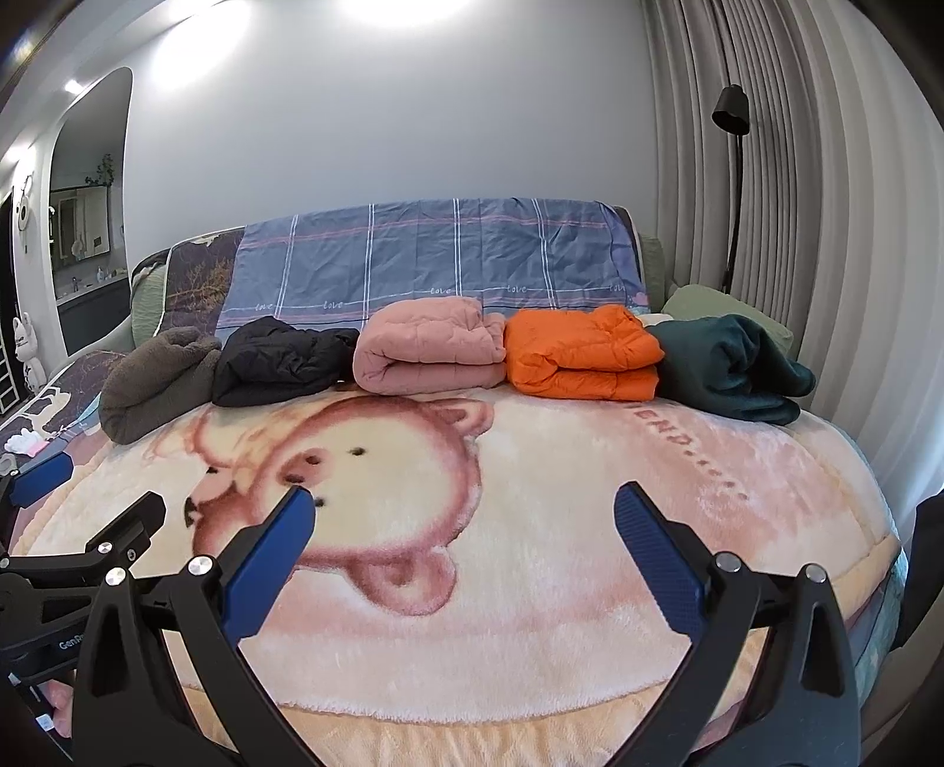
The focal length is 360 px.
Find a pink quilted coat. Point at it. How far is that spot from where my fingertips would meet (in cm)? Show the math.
Where the fingertips would meet: pixel (474, 484), depth ≈ 12.9 cm
Pink quilted coat: pixel (431, 346), depth ≈ 46.5 cm
Ahead = object depth - fingertip depth = 46.5 - 12.9 = 33.6 cm
Right of the fingertips ≈ -5.3 cm
Down from the fingertips ≈ -8.6 cm
Straight-line distance = √(ahead² + right² + down²) = √(33.6² + (-5.3)² + (-8.6)²) = 35.1 cm
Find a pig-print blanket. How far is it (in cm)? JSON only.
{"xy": [531, 590], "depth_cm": 21.1}
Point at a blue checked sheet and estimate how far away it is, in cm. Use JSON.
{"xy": [431, 260], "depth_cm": 113.3}
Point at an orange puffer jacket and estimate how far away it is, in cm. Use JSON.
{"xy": [582, 351], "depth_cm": 44.7}
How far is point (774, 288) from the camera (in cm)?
80.0
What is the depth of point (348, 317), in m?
1.067
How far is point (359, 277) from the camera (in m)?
1.105
